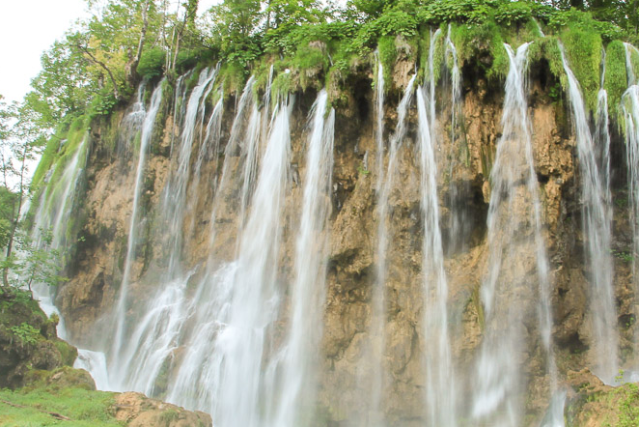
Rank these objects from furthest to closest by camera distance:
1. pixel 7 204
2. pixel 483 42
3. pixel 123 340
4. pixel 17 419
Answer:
pixel 7 204
pixel 123 340
pixel 483 42
pixel 17 419

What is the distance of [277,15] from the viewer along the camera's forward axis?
27.7m

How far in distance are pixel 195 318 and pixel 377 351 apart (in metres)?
6.63

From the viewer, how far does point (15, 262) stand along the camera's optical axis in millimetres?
24864

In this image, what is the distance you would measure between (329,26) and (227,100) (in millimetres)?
4953

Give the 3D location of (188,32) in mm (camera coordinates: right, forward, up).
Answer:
(-5851, 31179, 8200)

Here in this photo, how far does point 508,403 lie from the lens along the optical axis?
16.5 m

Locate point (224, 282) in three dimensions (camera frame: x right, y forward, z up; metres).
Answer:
(-3.06, 22.27, -2.26)

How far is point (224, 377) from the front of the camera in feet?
64.5

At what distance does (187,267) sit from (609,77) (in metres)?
15.2

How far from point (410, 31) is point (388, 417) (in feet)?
37.1

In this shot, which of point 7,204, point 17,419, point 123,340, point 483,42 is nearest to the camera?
point 17,419

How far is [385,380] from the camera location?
1813 cm

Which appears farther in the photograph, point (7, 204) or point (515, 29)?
point (7, 204)

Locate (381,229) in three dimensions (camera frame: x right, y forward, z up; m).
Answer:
(1.83, 19.36, -0.46)

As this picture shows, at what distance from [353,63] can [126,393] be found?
11.4 m

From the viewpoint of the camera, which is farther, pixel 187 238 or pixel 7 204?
pixel 7 204

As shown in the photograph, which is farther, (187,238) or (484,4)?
(187,238)

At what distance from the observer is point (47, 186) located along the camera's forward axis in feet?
105

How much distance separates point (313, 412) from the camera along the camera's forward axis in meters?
18.4

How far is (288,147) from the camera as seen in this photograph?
21982 mm

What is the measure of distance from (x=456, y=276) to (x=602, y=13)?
12.4 metres

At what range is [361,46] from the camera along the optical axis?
20877mm
